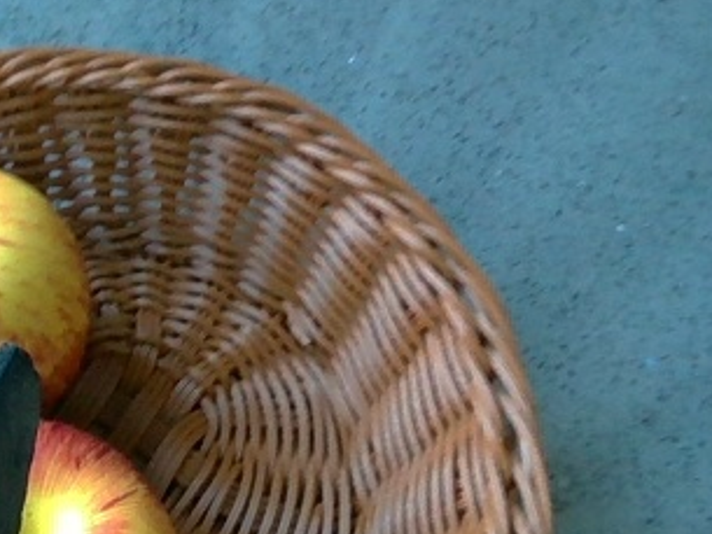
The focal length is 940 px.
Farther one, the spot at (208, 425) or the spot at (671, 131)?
spot at (671, 131)
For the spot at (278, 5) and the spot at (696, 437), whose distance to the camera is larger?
spot at (278, 5)
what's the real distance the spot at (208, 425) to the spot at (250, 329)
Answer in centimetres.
3.4
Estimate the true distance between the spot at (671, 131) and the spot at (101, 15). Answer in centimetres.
24.6
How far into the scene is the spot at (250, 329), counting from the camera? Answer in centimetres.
29.9
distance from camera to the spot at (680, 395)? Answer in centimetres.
34.1
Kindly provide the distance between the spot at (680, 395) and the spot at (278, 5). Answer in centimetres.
22.2
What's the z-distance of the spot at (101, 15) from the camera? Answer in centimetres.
36.6
